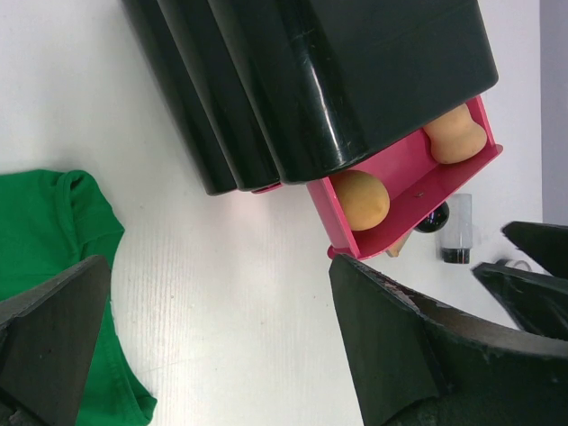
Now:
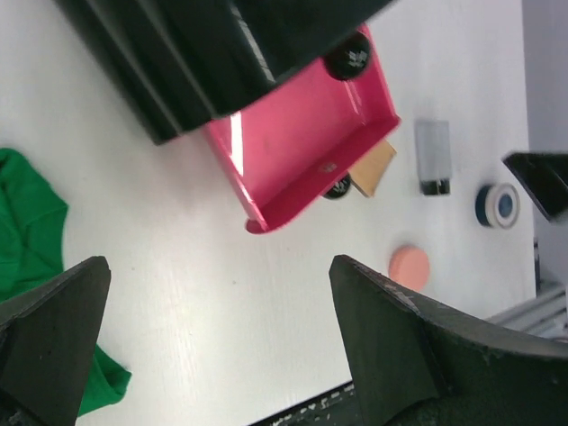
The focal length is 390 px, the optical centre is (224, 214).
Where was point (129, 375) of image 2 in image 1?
[155, 401]
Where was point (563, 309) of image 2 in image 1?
out of view
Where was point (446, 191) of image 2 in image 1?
[465, 260]
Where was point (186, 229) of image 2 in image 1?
[225, 265]
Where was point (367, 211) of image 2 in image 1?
[391, 269]
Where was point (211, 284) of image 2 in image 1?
[241, 321]
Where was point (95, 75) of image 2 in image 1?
[165, 115]
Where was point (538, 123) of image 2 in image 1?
[555, 207]
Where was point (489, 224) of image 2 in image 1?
hidden
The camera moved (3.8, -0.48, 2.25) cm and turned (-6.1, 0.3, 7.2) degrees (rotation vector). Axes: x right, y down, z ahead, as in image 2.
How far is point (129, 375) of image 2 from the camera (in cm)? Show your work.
In image 1: (155, 401)
Lens distortion: small
Without the rotation = (155, 401) rotated by (6.1, -0.3, -7.2) degrees = (176, 359)
Shift in x = 176 - 129 = 47 px
Pixels from centre = 176 - 224 = -48 px
Depth = (focal length * move right - pixels from centre * move ahead) / shift = (390 * 3.8 - (-48) * 2.25) / 47 = (1482 - (-108)) / 47 = 1590 / 47 = 33.8 cm
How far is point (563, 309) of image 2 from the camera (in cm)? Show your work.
In image 1: out of view, so can't triangulate
Depth by eye: about 66.8 cm
